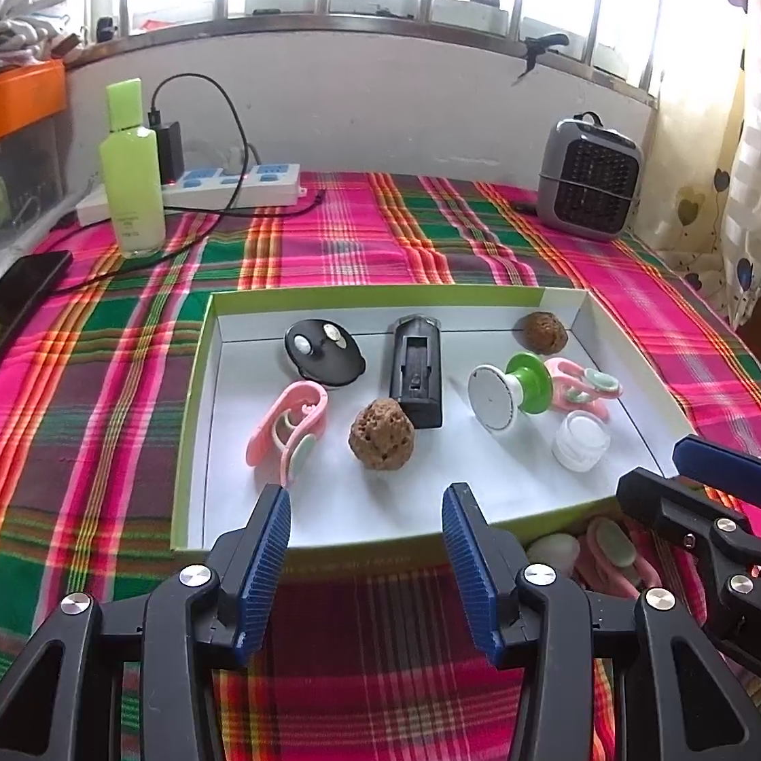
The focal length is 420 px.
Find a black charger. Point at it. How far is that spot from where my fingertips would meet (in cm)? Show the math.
Where the fingertips would meet: pixel (364, 497), depth ≈ 13.1 cm
Black charger: pixel (417, 368), depth ≈ 20.2 cm
Ahead = object depth - fingertip depth = 20.2 - 13.1 = 7.1 cm
Right of the fingertips ≈ 2.6 cm
Down from the fingertips ≈ -4.4 cm
Straight-line distance = √(ahead² + right² + down²) = √(7.1² + 2.6² + (-4.4)²) = 8.7 cm
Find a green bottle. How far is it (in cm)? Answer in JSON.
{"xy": [132, 178], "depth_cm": 26.3}
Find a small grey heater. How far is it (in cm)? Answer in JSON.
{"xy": [594, 181], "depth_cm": 36.2}
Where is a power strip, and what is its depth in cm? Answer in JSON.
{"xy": [230, 188], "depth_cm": 36.7}
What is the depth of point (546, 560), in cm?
14.2
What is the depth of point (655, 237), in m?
0.579
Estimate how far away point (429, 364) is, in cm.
20.1
